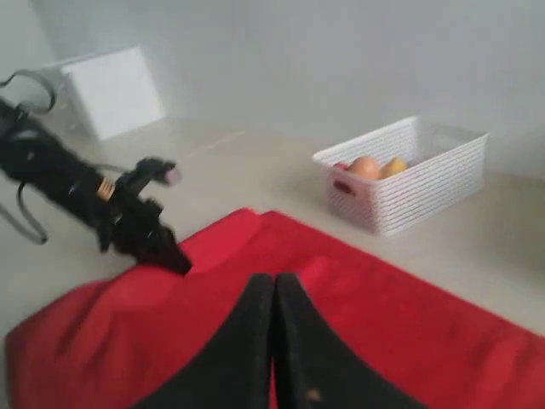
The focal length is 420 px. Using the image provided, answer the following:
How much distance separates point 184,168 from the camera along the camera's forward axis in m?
0.947

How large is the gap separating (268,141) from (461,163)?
512 mm

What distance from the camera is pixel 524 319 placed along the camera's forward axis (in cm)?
40.6

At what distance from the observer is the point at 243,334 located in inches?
3.29

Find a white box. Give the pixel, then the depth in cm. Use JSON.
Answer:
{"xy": [111, 89], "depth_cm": 129.0}

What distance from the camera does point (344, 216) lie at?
2.083 feet

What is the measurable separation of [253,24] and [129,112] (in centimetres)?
58.9

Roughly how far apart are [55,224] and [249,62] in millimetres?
550

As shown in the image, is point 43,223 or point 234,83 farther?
point 234,83

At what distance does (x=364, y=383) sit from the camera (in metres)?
0.068

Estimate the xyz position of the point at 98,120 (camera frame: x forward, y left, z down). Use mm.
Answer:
(1287, 526, -204)

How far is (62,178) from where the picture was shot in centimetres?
46.9

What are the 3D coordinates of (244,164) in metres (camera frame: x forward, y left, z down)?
(0.906, 0.057, -0.051)

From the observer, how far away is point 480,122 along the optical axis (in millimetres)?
664

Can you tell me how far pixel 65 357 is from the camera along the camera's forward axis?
43.2 centimetres

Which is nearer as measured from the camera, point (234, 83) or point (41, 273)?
point (41, 273)

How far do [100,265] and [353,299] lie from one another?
15.00 inches

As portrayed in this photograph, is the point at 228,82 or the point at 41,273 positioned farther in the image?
the point at 228,82
